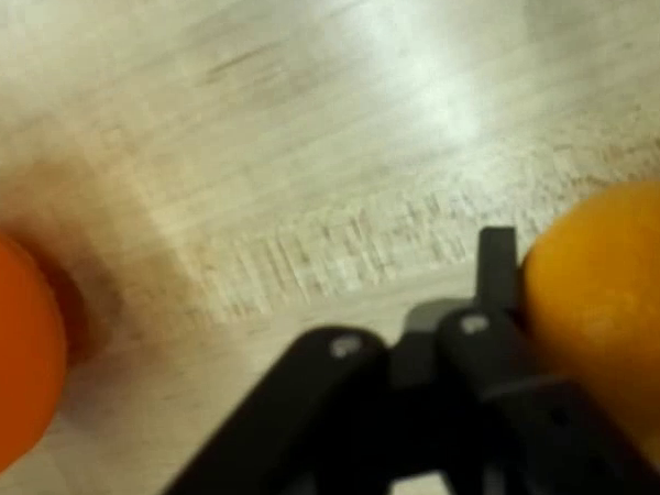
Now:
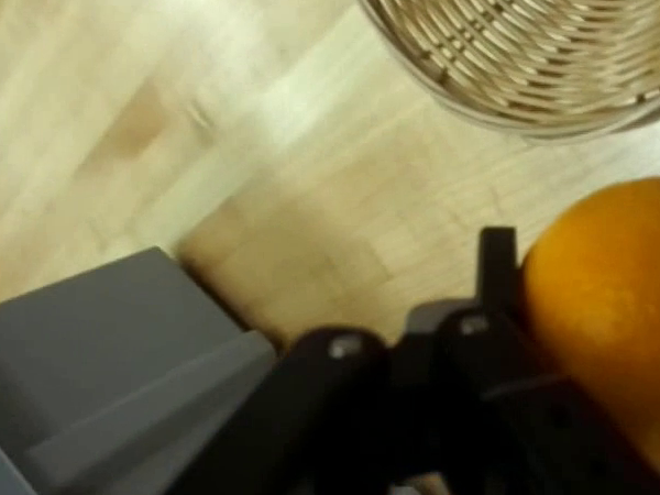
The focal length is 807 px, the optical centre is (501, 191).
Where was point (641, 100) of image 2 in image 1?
out of view
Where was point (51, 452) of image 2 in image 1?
out of view
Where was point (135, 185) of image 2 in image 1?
out of view
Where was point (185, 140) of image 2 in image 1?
out of view
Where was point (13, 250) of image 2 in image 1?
out of view
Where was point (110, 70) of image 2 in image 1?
out of view
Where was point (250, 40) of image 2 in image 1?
out of view
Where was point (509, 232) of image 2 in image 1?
on the gripper
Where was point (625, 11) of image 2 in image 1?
out of view
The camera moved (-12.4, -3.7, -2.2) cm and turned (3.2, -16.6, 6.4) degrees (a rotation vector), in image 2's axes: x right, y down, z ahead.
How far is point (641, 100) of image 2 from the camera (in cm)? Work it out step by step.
Match in image 1: out of view, so can't triangulate
Estimated depth ≈ 20.8 cm
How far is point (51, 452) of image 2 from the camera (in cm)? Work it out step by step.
Match in image 1: out of view, so can't triangulate
Estimated depth ≈ 35.0 cm
